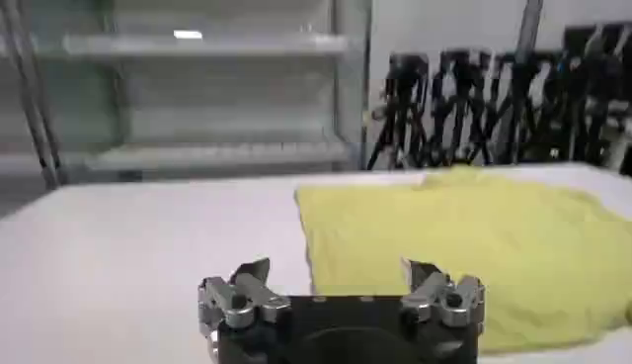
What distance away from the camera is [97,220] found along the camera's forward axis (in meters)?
0.494

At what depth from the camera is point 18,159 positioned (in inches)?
39.97

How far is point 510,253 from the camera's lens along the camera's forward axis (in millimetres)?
399

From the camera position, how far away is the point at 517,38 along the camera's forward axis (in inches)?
68.50

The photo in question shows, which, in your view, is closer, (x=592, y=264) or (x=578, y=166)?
(x=592, y=264)

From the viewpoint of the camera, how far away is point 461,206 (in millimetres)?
525

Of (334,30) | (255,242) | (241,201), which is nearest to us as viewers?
(255,242)

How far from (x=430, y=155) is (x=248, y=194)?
97.1 cm

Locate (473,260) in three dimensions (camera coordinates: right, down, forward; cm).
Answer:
(18.6, 8.8, 38.5)

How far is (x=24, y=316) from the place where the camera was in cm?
31.1

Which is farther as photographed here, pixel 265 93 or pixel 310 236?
pixel 265 93

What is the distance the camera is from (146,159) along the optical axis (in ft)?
3.517

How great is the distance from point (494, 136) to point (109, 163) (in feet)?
5.306

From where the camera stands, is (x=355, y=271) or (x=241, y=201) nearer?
(x=355, y=271)

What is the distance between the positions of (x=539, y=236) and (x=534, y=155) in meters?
1.160

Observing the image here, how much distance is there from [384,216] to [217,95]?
1137mm

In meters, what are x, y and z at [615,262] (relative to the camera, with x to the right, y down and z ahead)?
(0.349, 0.089, 0.379)

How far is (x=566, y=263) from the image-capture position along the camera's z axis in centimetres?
37.6

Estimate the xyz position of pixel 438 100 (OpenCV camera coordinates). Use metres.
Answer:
(0.496, -0.352, 1.334)

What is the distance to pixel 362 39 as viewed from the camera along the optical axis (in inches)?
39.44

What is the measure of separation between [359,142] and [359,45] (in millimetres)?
302

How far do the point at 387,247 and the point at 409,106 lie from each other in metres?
0.946

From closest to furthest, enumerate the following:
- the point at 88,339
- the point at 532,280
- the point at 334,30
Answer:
1. the point at 88,339
2. the point at 532,280
3. the point at 334,30
